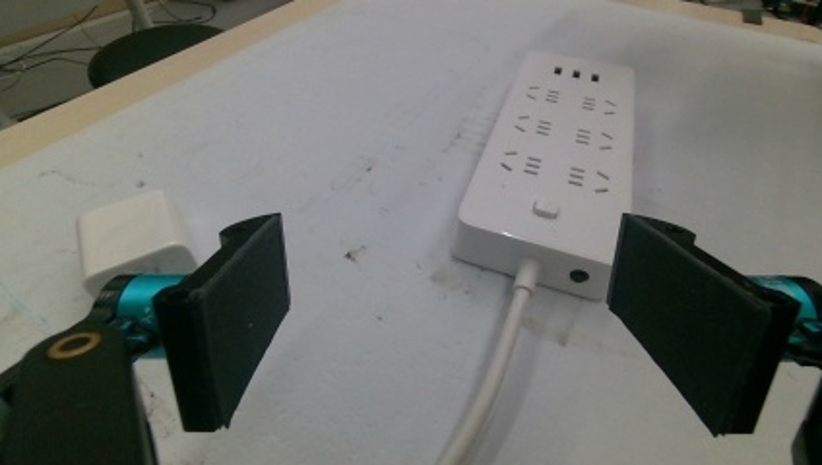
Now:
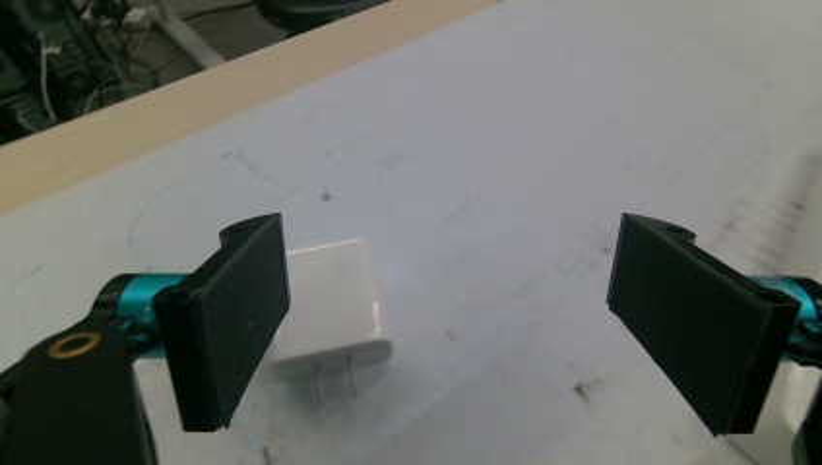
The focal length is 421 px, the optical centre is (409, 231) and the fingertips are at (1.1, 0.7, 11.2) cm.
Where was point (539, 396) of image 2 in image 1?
[319, 265]
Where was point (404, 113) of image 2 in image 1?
[207, 115]
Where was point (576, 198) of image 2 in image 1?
[347, 143]
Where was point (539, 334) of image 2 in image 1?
[318, 230]
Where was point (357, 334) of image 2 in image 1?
[155, 246]
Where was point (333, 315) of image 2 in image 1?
[135, 241]
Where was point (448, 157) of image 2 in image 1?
[245, 137]
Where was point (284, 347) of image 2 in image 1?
[91, 267]
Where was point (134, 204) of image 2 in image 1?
out of view
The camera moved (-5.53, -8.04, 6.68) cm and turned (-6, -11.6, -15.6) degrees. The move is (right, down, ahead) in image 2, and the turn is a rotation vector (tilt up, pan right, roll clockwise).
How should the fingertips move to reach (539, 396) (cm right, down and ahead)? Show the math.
In image 1: (319, 265)
Lens distortion: small
With the camera's turn undone = (319, 265) rotated by (6, 11.6, 15.6) degrees = (405, 208)
Parallax in y = 208 - 396 = -188 px
Pixels from centre = 208 - 231 = -23 px
Depth = (focal length × move down - pixels from centre × move ahead) / parallax = (421 × (-8.04) - (-23) × 6.68) / (-188) = (-3384.84 - (-153.64)) / (-188) = -3231.2 / (-188) = 17.2 cm
Right of the camera = (x - centre x) × depth / focal length = (539 - 409) × 17.2 / 421 = 5.3 cm
Down from the camera = (y - centre y) × depth / focal length = (396 - 231) × 17.2 / 421 = 6.7 cm
From the fingertips = (right, down, depth) - fingertips = (5.3, 6.7, 17.2) - (1.1, 0.7, 11.2) = (4.2, 6.0, 6.0) cm
Would the fingertips close on that exact spot? no
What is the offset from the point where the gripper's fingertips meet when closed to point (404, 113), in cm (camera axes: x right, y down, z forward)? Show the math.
In image 1: (207, 115)
Lens distortion: small
With the camera's turn undone = (207, 115) rotated by (6, 11.6, 15.6) degrees = (339, 37)
Parallax in y = 37 - 113 = -76 px
Pixels from centre = 37 - 231 = -194 px
Depth = (focal length × move down - pixels from centre × move ahead) / parallax = (421 × (-8.04) - (-194) × 6.68) / (-76) = (-3384.84 - (-1295.92)) / (-76) = -2088.92 / (-76) = 27.5 cm
Right of the camera = (x - centre x) × depth / focal length = (404 - 409) × 27.5 / 421 = -0.3 cm
Down from the camera = (y - centre y) × depth / focal length = (113 - 231) × 27.5 / 421 = -7.7 cm
From the fingertips = (right, down, depth) - fingertips = (-0.3, -7.7, 27.5) - (1.1, 0.7, 11.2) = (-1.4, -8.4, 16.3) cm
Would the fingertips close on that exact spot? no
